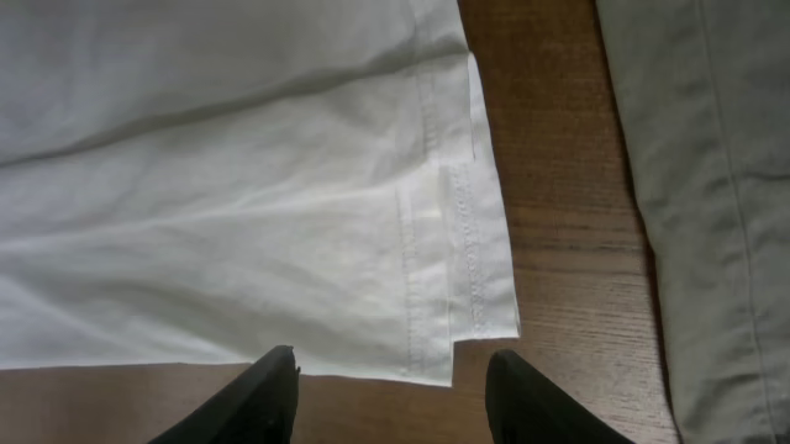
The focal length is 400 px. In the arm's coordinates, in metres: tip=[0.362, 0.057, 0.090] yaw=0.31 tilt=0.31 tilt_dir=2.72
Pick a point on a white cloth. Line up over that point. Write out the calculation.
White cloth: pixel (251, 197)
Going straight down, the gripper lands at: (441, 249)
Error right in the picture ≈ -0.100 m
Error up in the picture ≈ 0.019 m
Picture right, in the arm's axes = (cos(yaw), sin(yaw)) = (cos(0.31), sin(0.31)) = (0.952, 0.305)
Picture up, in the arm's axes = (-sin(yaw), cos(yaw)) = (-0.305, 0.952)
Move = error right × picture right + error up × picture up = -0.100 × (0.952, 0.305) + 0.019 × (-0.305, 0.952) = (-0.101, -0.012) m
Target = tip + move = (0.362, 0.057) + (-0.101, -0.012) = (0.261, 0.045) m
Length of the move = √((-0.101)² + (-0.012)²) = 0.102 m
Lined up already (within 0.02 m)? 0.102 ≥ 0.02, so no
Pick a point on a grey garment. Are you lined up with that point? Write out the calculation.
Grey garment: pixel (698, 53)
Going straight down, the gripper lands at: (441, 249)
Error right in the picture ≈ 0.090 m
Error up in the picture ≈ 0.082 m
Picture right, in the arm's axes = (cos(yaw), sin(yaw)) = (cos(0.31), sin(0.31)) = (0.952, 0.305)
Picture up, in the arm's axes = (-sin(yaw), cos(yaw)) = (-0.305, 0.952)
Move = error right × picture right + error up × picture up = 0.090 × (0.952, 0.305) + 0.082 × (-0.305, 0.952) = (0.061, 0.106) m
Target = tip + move = (0.362, 0.057) + (0.061, 0.106) = (0.423, 0.163) m
Length of the move = √(0.061² + 0.106²) = 0.122 m
Lined up (within 0.02 m)? 0.122 ≥ 0.02, so no
